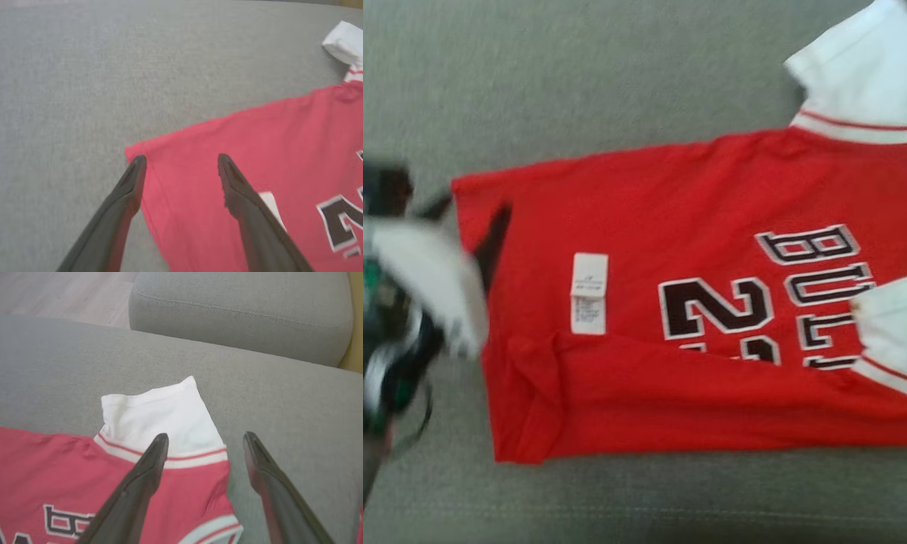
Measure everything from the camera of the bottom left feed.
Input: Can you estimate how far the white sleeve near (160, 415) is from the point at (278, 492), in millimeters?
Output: 180
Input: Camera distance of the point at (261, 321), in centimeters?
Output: 40.0
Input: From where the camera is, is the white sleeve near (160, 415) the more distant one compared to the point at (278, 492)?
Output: Yes
